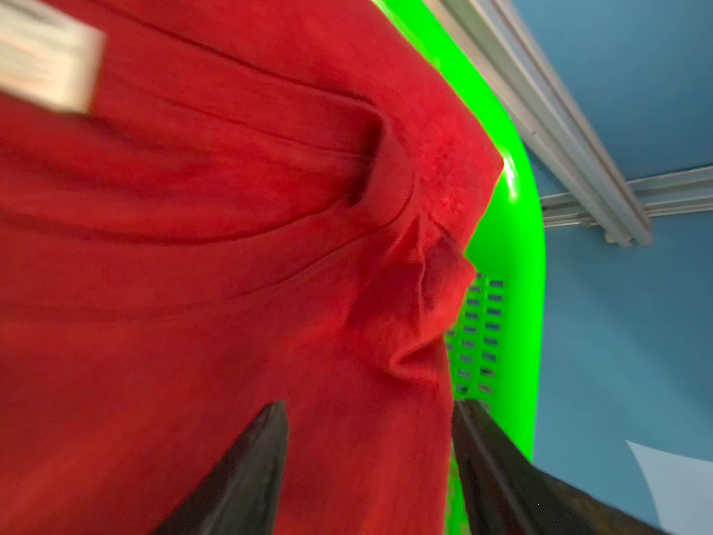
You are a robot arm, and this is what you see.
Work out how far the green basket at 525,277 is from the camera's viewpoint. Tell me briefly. The green basket at 525,277 has a depth from the camera of 0.165 m.
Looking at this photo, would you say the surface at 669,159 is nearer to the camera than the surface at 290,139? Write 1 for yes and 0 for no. 0
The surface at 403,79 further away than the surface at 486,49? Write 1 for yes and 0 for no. 0
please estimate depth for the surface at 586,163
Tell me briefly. Along the camera's viewing axis, the surface at 586,163 is 0.274 m out.
